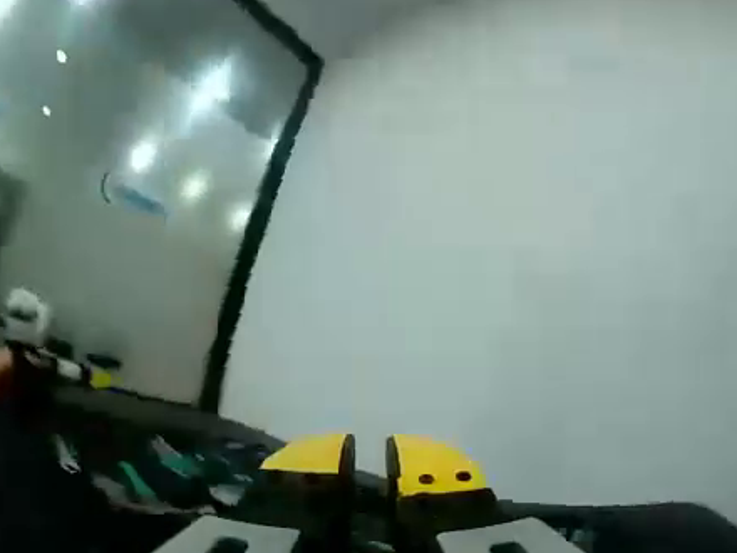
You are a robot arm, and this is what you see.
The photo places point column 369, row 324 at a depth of 0.787 m.
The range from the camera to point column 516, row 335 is 0.593 m.
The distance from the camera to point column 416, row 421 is 0.645 m.
